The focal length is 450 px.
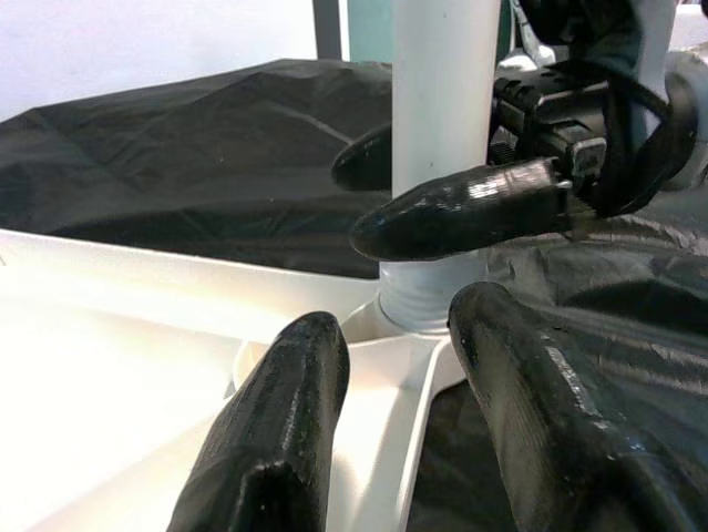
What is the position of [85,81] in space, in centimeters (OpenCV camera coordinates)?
(-31.1, -21.4, 52.1)

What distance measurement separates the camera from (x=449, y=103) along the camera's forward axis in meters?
0.15

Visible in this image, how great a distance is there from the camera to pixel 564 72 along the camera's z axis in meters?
0.17

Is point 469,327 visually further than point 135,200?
No

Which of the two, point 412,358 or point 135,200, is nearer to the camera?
point 412,358

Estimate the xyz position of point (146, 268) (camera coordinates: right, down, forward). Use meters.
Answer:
(-0.108, 0.001, 0.235)

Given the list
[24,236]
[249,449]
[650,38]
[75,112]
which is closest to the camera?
[249,449]

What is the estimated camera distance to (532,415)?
2.51 inches

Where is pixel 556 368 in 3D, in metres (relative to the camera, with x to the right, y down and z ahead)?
(0.029, 0.015, 0.065)

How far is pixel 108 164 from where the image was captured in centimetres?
39.2

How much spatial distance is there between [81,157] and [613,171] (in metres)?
0.42

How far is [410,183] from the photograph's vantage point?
0.17m

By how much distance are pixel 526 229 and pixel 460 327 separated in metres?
0.07

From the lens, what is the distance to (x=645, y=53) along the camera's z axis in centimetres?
14.9

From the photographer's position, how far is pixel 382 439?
15.4 cm

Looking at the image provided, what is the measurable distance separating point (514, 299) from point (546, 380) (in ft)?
0.09

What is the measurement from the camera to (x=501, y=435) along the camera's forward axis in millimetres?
73

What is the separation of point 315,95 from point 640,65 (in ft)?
1.33

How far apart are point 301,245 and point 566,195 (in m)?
0.17

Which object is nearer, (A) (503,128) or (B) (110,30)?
(A) (503,128)

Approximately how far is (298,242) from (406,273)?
0.13m

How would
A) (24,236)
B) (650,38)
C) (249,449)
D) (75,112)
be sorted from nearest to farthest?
1. (249,449)
2. (650,38)
3. (24,236)
4. (75,112)

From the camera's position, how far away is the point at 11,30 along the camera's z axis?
0.46 m
